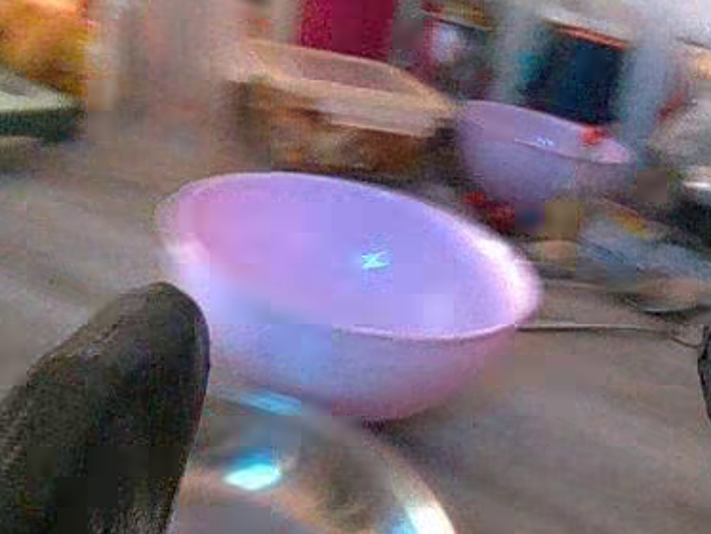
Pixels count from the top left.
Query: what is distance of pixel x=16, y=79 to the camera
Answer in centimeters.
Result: 53.6 centimeters.
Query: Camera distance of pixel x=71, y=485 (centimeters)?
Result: 6.3 centimeters.
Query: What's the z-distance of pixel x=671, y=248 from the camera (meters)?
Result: 0.554 meters.
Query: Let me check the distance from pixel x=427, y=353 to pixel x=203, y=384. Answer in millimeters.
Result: 153 millimeters.
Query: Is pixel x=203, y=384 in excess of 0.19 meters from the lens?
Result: No.
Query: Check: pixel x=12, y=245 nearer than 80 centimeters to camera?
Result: Yes.
